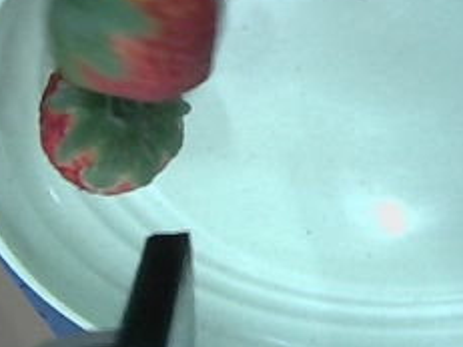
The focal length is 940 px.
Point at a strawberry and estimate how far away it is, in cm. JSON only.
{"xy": [135, 5], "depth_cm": 16.9}
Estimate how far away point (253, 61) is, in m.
0.200
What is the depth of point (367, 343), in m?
0.264
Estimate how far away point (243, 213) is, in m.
0.237
